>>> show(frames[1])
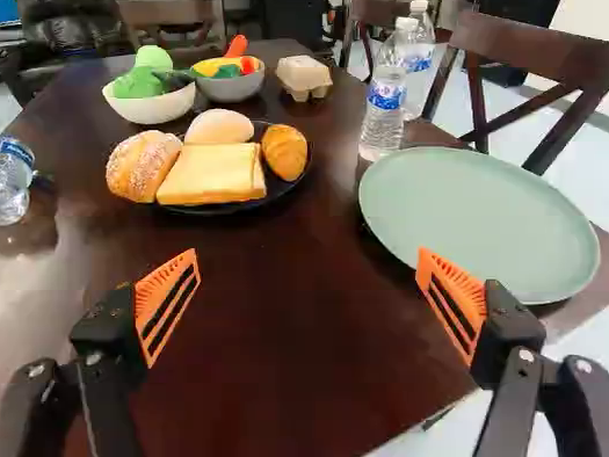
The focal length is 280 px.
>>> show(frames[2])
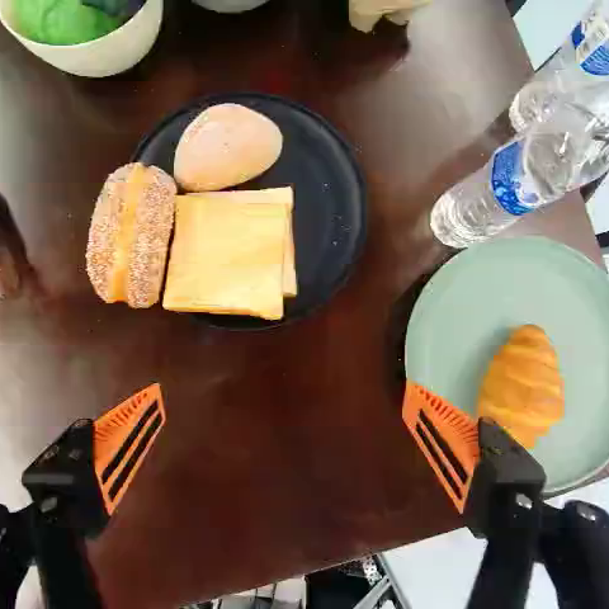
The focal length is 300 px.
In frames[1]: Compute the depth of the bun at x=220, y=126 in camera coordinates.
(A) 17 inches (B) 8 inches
(A) 17 inches
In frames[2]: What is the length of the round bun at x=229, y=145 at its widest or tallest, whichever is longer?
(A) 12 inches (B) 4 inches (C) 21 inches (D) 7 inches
(B) 4 inches
